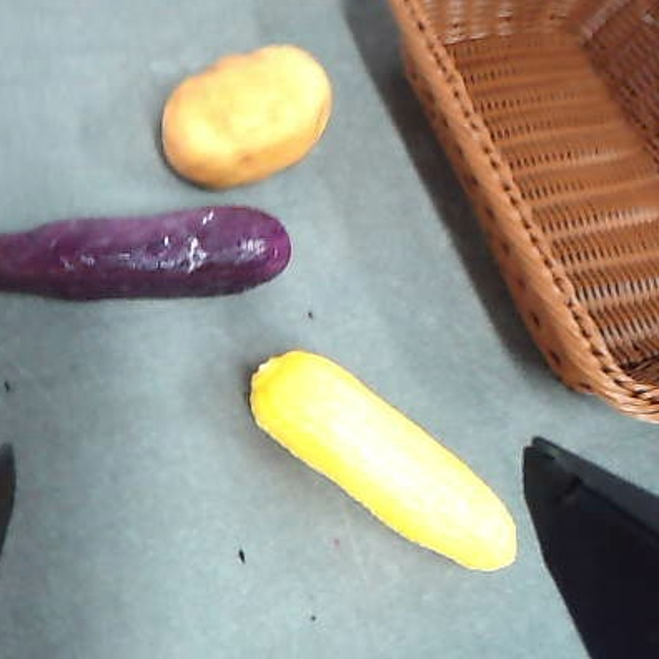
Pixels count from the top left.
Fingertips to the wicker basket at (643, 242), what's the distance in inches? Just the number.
15.3
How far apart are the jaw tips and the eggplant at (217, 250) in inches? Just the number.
8.7
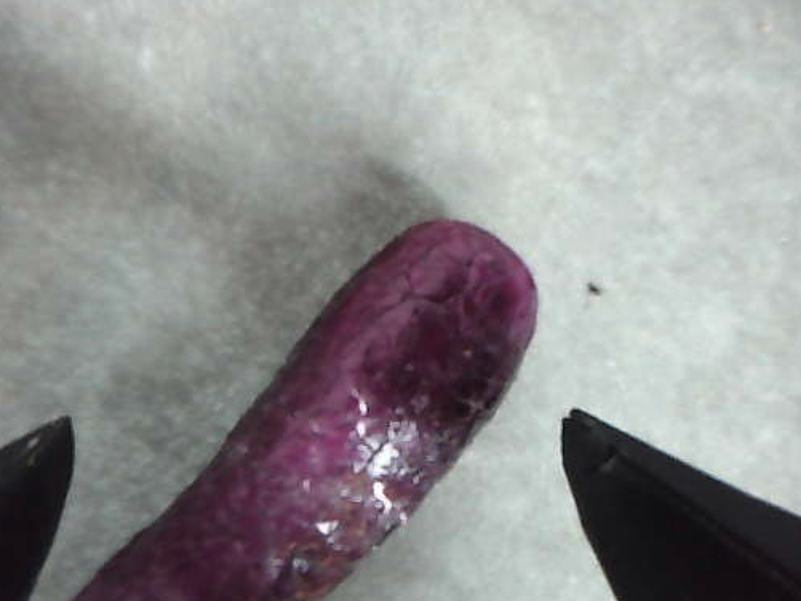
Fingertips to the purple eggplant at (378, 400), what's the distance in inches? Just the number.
0.5
